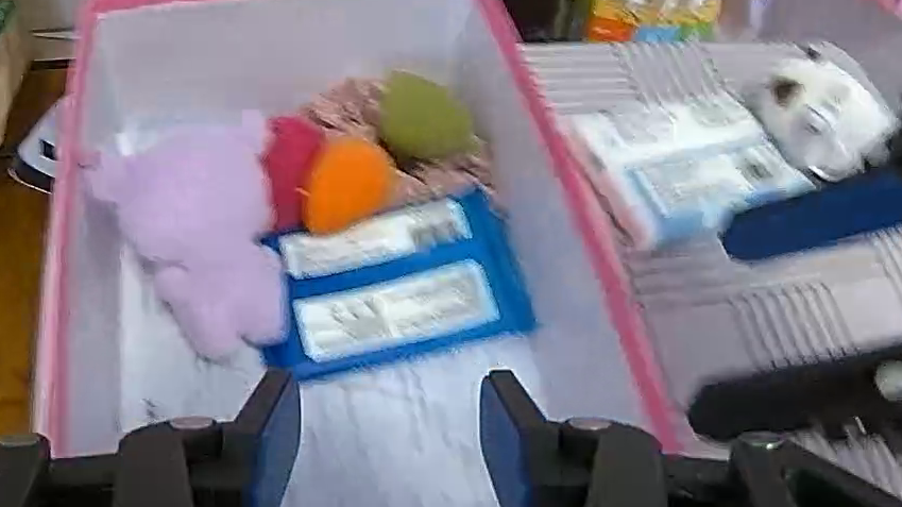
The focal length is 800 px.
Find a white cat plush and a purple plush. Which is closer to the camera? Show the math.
White cat plush: pixel (820, 113), depth ~ 42.6 cm
Purple plush: pixel (199, 219), depth ~ 34.2 cm
Comparison: 34.2 < 42.6
Answer: purple plush
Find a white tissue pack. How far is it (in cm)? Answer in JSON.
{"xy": [682, 166], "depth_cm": 43.8}
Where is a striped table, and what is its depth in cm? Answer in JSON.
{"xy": [836, 293], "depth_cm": 41.2}
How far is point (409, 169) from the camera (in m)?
0.418
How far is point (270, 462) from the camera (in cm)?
12.0
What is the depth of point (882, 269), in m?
0.425
